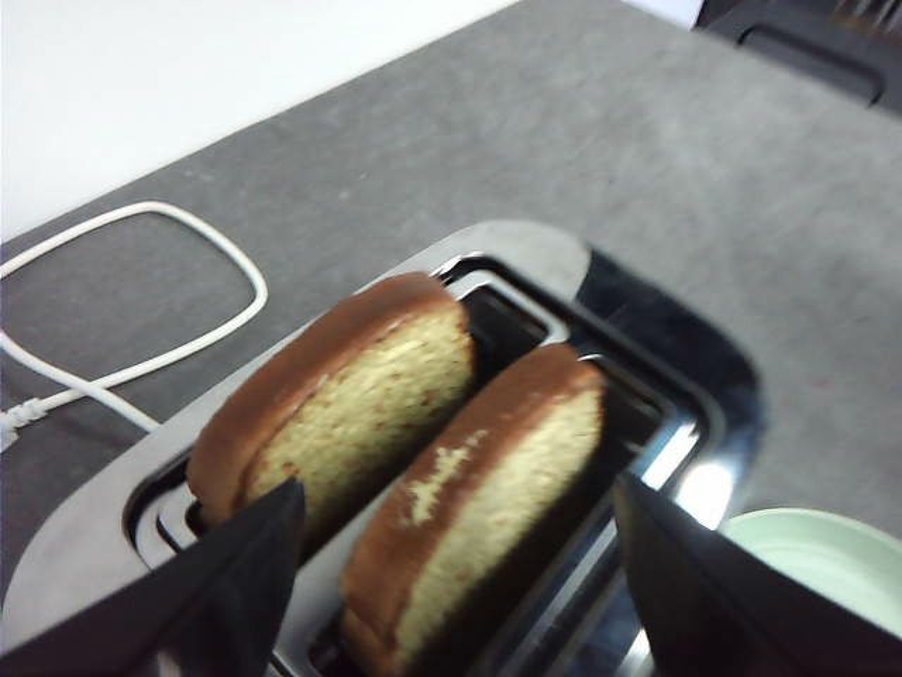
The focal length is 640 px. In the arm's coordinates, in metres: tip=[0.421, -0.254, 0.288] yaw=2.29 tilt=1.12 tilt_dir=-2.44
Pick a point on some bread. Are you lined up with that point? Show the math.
Bread: pixel (515, 447)
Spot straight below the gripper: (456, 625)
Error right in the image ≈ 0.015 m
Error up in the image ≈ 0.034 m
Image right, in the arm's axes = (cos(yaw), sin(yaw)) = (cos(2.29), sin(2.29)) = (-0.659, 0.752)
Image up, in the arm's axes = (-sin(yaw), cos(yaw)) = (-0.752, -0.659)
Move = error right × image right + error up × image up = 0.015 × (-0.659, 0.752) + 0.034 × (-0.752, -0.659) = (-0.035, -0.011) m
Target = tip + move = (0.421, -0.254) + (-0.035, -0.011) = (0.386, -0.265) m
Length of the move = √((-0.035)² + (-0.011)²) = 0.037 m
Lined up (within 0.02 m)? 0.037 ≥ 0.02, so no
